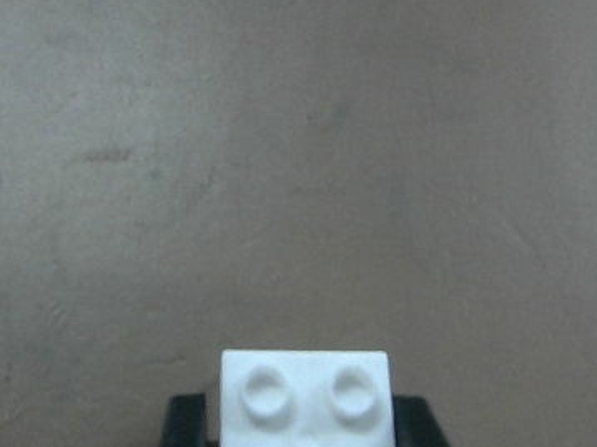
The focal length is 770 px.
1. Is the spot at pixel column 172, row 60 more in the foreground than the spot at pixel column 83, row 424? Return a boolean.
false
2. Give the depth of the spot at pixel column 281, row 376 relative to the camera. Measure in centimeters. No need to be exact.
15 cm
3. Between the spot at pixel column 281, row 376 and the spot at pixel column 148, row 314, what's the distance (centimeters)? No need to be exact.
4 cm
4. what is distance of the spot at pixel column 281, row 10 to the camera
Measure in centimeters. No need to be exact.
20 cm
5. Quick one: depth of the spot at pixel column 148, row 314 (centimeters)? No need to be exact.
17 cm
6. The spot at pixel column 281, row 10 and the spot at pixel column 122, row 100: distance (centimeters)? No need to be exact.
5 cm
